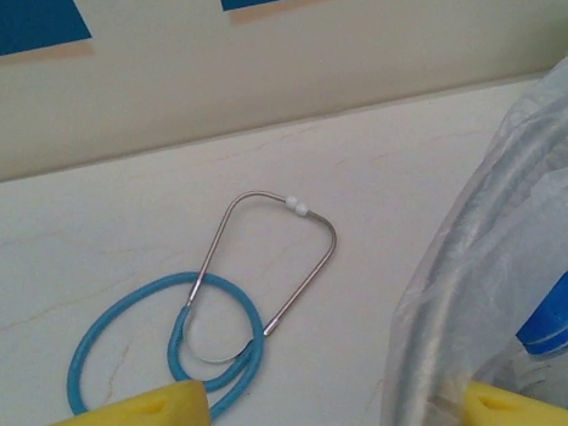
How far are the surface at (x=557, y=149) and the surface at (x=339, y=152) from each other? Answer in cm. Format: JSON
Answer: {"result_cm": 38.6}
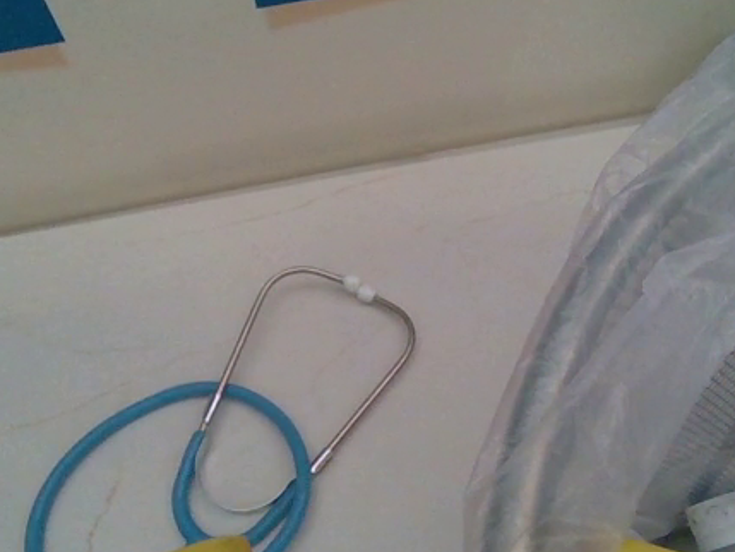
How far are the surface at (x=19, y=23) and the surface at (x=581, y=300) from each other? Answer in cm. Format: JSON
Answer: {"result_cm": 43.9}
